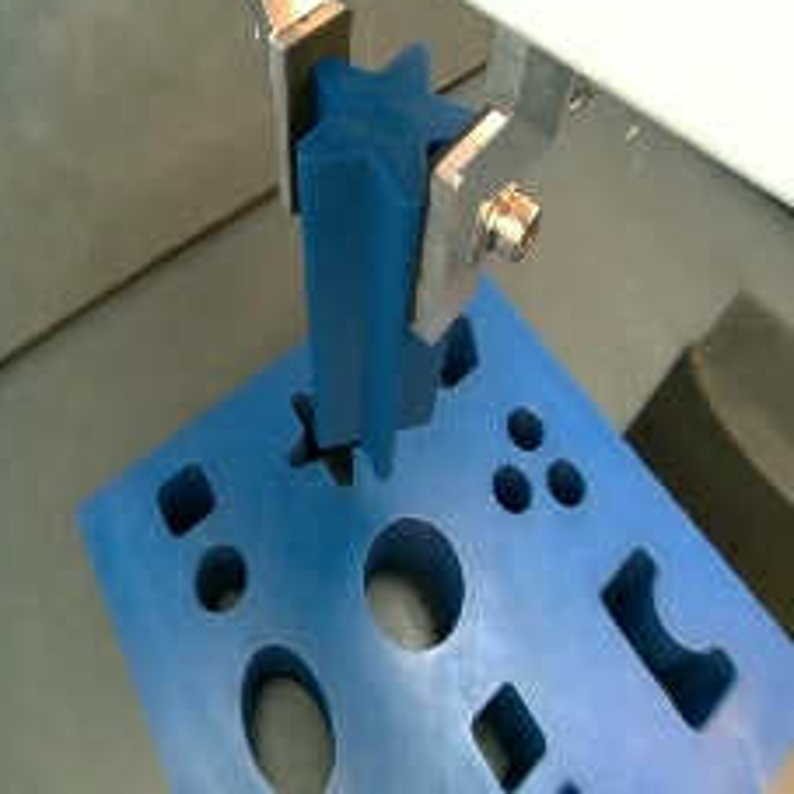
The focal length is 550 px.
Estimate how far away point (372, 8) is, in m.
0.45
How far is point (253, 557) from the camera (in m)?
0.24
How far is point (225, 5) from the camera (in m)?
0.37
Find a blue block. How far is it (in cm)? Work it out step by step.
Pixel: (589, 627)
Opposite edges: (144, 703), (683, 517)
Size in pixels = √((683 - 144)² + (703 - 517)²) = 570 px
Real size ≈ 24.0 cm
Distance = focal length · real size / size in pixels = 550 · 24.0 / 570 = 23.2 cm
